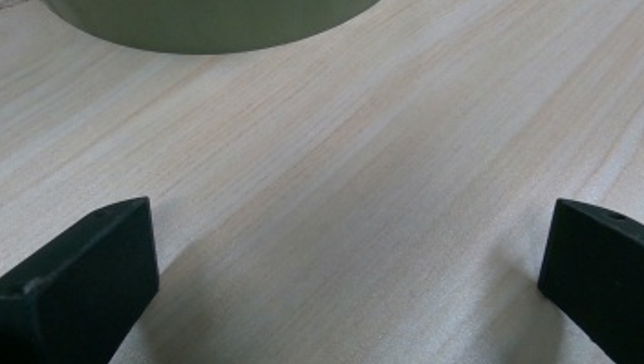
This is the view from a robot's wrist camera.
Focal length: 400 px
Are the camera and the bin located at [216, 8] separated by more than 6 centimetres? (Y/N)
Y
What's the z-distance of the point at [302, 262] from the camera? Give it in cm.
10.0 centimetres
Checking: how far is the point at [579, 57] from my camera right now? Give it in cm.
13.4 centimetres
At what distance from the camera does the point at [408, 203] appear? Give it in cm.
10.8 centimetres
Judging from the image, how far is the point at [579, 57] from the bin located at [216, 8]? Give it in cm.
11.8 centimetres
